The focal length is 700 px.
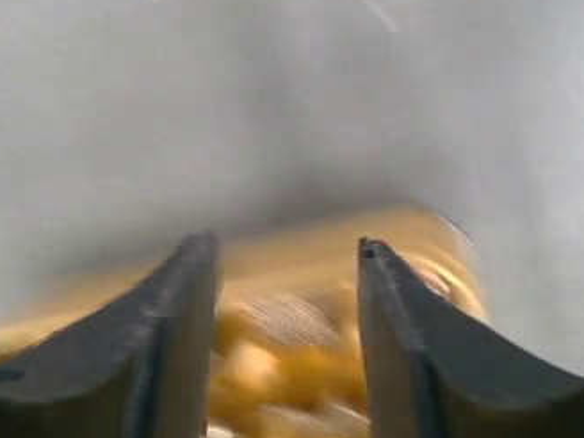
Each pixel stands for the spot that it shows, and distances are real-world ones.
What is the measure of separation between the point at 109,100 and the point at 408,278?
0.181 meters

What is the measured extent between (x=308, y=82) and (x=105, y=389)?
193 mm

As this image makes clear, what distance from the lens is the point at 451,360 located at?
3.27 inches

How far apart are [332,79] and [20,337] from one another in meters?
0.139

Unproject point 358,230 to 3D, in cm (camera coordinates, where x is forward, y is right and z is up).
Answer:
(25.5, 2.4, -0.4)

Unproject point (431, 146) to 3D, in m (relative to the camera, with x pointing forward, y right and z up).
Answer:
(0.249, 0.050, 0.026)

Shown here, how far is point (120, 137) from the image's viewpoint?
26.9 cm

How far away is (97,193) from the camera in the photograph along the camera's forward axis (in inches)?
10.93

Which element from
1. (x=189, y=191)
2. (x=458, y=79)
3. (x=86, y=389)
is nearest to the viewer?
(x=86, y=389)

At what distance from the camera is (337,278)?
9.27 inches

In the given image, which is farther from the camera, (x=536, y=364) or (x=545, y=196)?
(x=545, y=196)

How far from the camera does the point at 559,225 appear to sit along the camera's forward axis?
24.8 centimetres

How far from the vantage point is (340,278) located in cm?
23.6

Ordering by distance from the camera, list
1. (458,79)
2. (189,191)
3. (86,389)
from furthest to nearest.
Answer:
(189,191) > (458,79) > (86,389)

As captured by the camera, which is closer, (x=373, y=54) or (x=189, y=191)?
(x=373, y=54)

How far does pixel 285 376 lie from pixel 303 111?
0.319ft

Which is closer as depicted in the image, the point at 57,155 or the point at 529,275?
the point at 529,275

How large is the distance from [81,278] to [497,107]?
17.8 cm

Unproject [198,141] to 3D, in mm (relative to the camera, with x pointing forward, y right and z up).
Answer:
(264, -35, 30)

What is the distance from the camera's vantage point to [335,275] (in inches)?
9.25

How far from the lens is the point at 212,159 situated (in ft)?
0.869

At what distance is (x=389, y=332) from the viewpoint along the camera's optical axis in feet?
0.333

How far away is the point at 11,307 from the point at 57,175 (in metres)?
0.064
